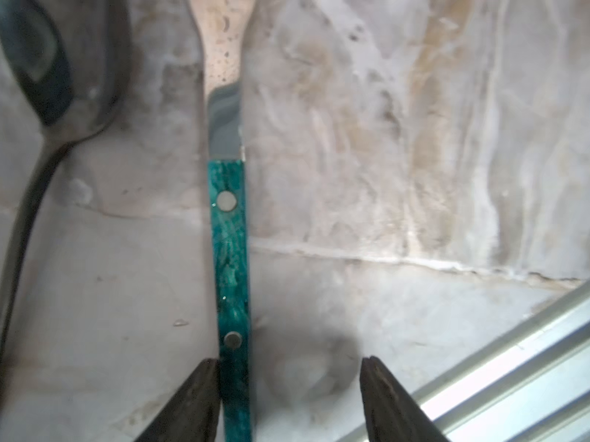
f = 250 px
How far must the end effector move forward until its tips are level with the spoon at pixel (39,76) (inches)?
Approximately 0.7in.
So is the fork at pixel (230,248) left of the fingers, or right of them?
Left, that's it.
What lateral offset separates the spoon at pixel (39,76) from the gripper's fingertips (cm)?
Just about 7.2cm left.
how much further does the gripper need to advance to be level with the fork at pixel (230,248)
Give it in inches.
I'd say 0.4in.
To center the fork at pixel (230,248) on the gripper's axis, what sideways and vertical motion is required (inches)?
Shift 0.8in left and 1.8in up.
